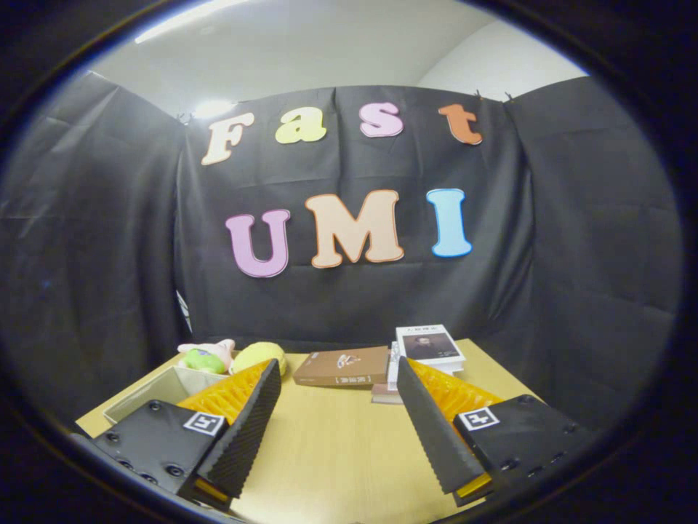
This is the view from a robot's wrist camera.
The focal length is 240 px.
- closer one (pixel x=192, y=197, the brown book at x=341, y=366): brown book at x=341, y=366
- pixel x=386, y=233 observed depth (centimetres): 94.3
- pixel x=285, y=340 camera depth (centimetres): 100.3
- pixel x=377, y=143 depth estimate (centimetres): 93.3
